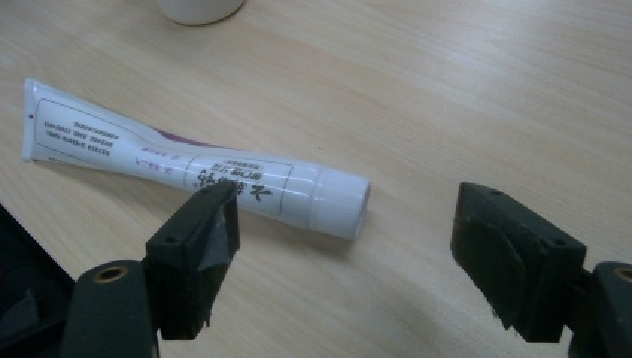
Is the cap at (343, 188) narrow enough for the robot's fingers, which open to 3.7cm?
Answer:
Yes
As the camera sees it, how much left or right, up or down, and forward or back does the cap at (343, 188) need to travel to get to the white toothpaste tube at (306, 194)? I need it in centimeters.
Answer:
Left 1.5cm / down 0.2cm / forward 0.0cm
